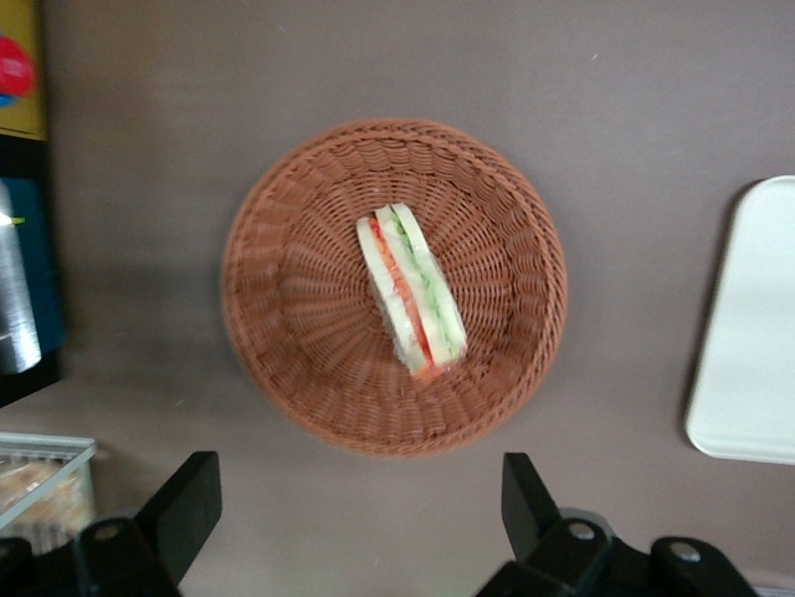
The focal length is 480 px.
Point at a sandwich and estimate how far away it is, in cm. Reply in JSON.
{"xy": [413, 292], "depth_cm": 36.4}
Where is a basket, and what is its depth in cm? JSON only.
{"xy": [304, 322], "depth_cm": 46.5}
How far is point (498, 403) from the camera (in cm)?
42.5
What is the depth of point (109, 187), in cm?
46.0
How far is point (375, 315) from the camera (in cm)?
45.1
